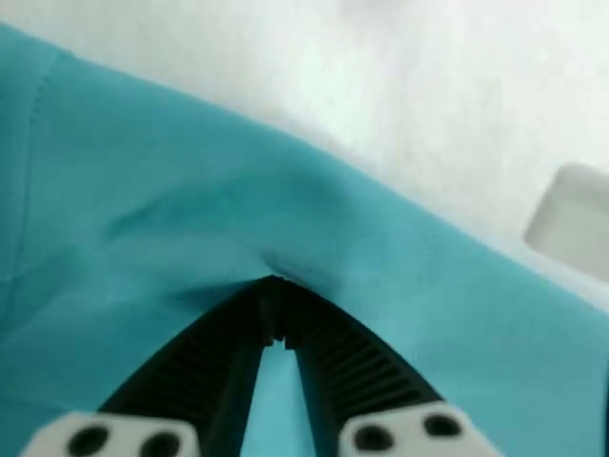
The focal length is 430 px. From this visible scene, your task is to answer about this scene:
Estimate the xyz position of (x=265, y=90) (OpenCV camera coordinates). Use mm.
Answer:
(-12, -43, 134)

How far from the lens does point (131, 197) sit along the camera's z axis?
0.410 feet

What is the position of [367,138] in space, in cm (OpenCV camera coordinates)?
(2.0, -2.9, 13.9)

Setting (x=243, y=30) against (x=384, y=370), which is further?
(x=243, y=30)

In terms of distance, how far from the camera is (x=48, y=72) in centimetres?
12.0

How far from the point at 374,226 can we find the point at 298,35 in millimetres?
63

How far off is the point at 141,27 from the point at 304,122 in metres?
0.06

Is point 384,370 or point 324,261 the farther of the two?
point 324,261

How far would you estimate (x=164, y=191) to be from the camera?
0.13 m

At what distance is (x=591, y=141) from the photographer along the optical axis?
0.14m

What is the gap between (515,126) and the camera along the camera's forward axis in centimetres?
14.1

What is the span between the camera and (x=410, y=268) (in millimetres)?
146

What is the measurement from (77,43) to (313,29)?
0.07m

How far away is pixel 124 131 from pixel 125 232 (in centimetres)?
2.9

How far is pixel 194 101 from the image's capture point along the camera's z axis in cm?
12.9

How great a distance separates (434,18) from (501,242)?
7.7 cm

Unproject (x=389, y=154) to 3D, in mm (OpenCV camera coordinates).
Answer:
(28, -24, 141)

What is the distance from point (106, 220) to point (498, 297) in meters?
0.13

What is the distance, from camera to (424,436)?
0.237ft

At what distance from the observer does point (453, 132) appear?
0.14m
